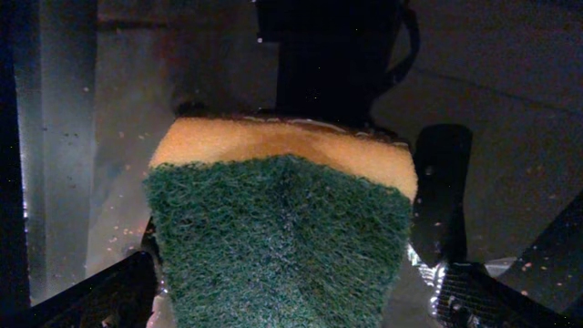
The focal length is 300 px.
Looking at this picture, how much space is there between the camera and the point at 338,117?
7.5cm

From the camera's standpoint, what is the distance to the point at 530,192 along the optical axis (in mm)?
79

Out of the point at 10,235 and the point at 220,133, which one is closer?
the point at 220,133

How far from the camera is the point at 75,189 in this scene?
0.089 m

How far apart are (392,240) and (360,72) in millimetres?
40

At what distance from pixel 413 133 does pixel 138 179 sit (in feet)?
0.253

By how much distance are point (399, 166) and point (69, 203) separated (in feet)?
0.320

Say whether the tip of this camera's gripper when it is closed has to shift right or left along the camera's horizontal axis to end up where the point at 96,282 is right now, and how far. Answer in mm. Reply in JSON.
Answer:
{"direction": "left", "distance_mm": 46}

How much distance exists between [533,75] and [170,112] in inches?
3.46

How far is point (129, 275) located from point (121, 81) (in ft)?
0.170

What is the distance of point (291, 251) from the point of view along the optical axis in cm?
7.2

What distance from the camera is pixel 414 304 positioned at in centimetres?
9.9

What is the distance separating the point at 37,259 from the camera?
0.099 m

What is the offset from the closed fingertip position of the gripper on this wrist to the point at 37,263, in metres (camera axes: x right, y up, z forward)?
(-0.087, 0.000, 0.005)

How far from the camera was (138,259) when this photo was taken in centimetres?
8.6

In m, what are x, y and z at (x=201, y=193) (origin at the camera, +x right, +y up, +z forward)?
(-0.021, -0.007, 0.067)

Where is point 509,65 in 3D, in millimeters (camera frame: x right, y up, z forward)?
(49, 23, 67)

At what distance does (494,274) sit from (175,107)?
0.107m

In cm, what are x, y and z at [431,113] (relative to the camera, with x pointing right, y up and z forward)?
(3.4, 1.3, 7.3)

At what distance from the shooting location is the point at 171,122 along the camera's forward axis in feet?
0.257

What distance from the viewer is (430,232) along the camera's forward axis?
8.7 centimetres

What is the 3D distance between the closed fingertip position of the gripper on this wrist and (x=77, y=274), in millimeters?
77

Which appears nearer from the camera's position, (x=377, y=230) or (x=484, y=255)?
(x=377, y=230)
